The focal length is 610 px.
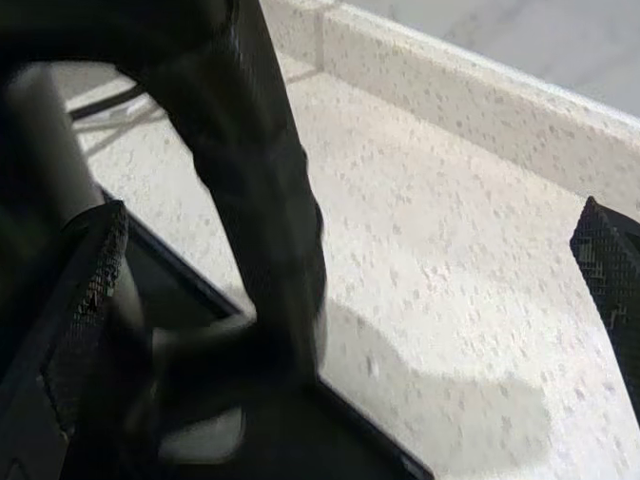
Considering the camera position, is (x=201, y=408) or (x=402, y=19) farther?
(x=402, y=19)

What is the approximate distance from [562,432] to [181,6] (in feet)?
0.632

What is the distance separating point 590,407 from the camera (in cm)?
22.4

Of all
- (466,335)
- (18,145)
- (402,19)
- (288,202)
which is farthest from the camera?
(402,19)

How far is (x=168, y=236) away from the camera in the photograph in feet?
0.964

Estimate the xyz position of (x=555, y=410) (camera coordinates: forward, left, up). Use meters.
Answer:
(0.224, -0.085, -0.062)

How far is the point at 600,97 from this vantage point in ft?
1.044

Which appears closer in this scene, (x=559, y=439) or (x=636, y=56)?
(x=559, y=439)

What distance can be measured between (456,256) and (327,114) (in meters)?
0.140

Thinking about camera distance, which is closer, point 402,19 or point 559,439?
point 559,439

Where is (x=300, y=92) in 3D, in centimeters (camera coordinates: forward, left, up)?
(39.8, 1.4, 9.5)

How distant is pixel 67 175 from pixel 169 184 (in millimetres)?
199

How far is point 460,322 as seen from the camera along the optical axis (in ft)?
0.831

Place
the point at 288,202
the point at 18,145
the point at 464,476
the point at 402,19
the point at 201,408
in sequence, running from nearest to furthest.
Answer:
the point at 18,145 → the point at 288,202 → the point at 201,408 → the point at 464,476 → the point at 402,19

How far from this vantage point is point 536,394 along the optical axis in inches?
9.00

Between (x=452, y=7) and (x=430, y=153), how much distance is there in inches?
3.40

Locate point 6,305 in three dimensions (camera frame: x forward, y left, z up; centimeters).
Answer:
(8.7, 4.6, -1.0)

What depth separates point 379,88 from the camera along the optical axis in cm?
38.8

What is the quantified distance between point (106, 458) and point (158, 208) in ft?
0.528

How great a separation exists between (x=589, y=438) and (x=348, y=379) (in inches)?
3.45

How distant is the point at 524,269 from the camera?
274mm

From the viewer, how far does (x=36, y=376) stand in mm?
78

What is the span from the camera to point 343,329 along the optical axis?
256mm
